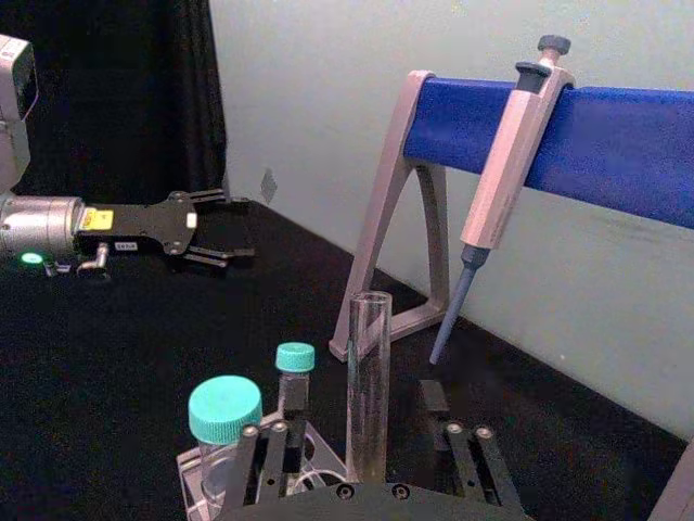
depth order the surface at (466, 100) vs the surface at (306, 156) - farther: The surface at (306, 156)
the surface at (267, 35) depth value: 74cm
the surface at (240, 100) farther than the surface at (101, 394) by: 51cm
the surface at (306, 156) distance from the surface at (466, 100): 44cm
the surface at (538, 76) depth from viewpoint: 25cm
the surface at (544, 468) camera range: 32cm
